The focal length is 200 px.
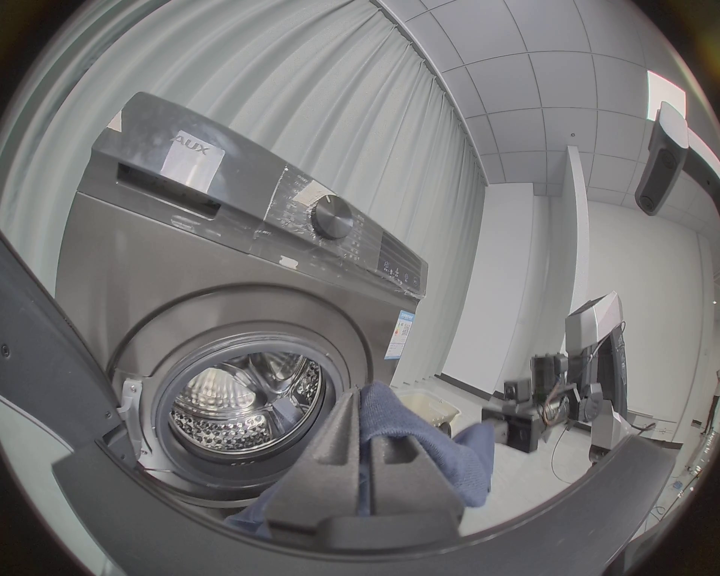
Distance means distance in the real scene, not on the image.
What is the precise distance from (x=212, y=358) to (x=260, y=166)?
0.752 ft

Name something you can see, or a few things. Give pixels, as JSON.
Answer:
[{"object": "white panelled ceiling", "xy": [540, 83]}]

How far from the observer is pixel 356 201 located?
38.08 inches

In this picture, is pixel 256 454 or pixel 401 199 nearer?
pixel 256 454

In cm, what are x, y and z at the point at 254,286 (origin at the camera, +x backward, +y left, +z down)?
(-21.5, 12.5, -0.1)

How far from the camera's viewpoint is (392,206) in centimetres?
113.9

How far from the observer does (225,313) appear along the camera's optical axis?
200 mm

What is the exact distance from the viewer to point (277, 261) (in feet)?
0.719

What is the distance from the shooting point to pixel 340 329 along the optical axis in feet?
1.044

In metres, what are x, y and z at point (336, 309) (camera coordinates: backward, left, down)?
(-0.301, 0.036, 0.036)

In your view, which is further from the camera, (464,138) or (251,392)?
(464,138)

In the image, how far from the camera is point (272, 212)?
19.7cm

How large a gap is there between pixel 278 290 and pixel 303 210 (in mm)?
105

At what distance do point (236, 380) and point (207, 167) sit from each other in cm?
55.1

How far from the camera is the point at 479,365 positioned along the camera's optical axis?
1.989m

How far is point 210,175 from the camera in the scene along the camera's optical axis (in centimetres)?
14.7

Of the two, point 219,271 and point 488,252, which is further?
point 488,252

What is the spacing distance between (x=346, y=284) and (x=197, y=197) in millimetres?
220
